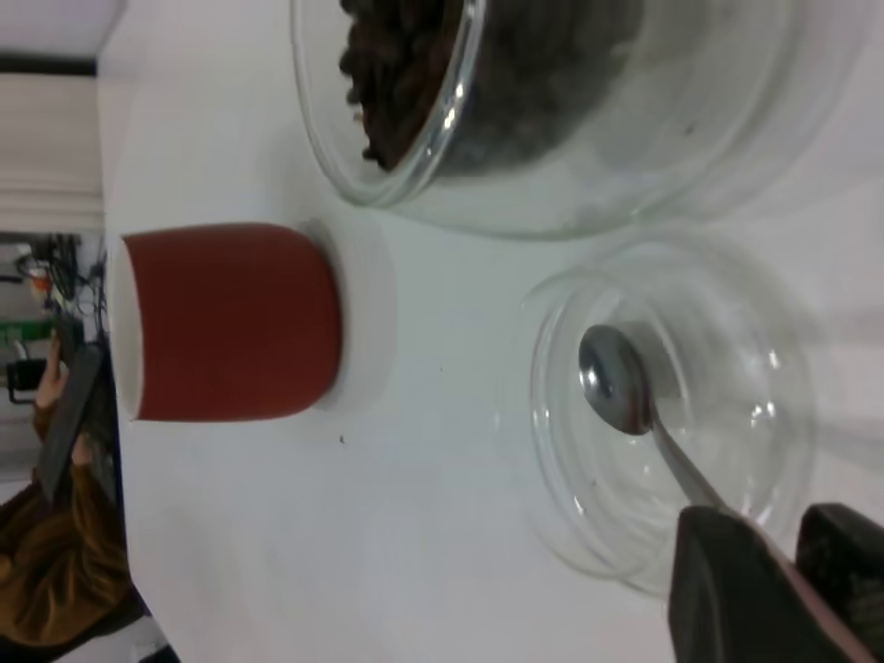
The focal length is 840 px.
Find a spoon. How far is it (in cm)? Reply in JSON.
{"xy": [619, 381], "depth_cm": 21.1}
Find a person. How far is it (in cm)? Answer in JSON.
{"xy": [55, 553], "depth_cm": 197.9}
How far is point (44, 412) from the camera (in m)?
2.15
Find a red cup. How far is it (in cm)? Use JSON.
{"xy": [235, 323], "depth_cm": 35.2}
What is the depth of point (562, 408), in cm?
24.7
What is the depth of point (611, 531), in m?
0.23
